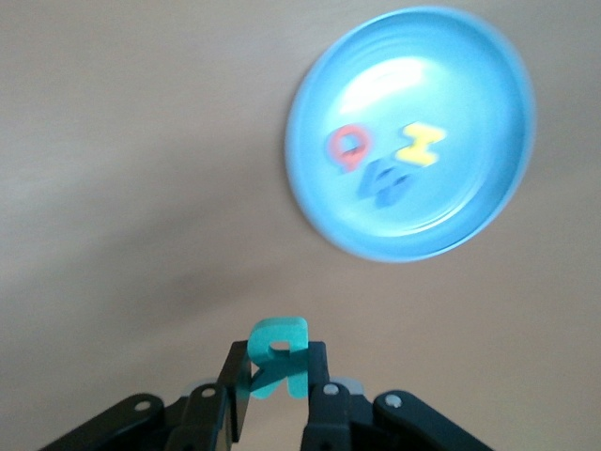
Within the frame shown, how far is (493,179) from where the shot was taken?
31.5 centimetres

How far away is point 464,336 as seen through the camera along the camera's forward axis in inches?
14.97

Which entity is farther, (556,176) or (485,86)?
(556,176)

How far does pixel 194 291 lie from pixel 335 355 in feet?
0.514

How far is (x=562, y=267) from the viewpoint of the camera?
36.4cm

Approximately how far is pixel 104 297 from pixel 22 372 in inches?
4.68

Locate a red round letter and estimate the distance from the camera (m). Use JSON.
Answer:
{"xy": [345, 147], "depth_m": 0.302}

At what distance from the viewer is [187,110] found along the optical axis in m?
0.290

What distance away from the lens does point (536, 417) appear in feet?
1.392

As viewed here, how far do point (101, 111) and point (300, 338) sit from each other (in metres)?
0.251

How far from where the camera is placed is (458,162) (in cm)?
31.5

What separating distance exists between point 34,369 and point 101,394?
0.067m

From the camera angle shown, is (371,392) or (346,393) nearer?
(346,393)

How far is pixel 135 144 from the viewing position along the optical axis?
0.295m

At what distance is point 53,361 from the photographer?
349mm

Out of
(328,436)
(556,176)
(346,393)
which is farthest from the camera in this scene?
(556,176)

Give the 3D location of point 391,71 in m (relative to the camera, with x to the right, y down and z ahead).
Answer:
(0.071, -0.124, 0.288)

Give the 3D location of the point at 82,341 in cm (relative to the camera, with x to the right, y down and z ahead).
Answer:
(-21.1, 11.0, 34.5)
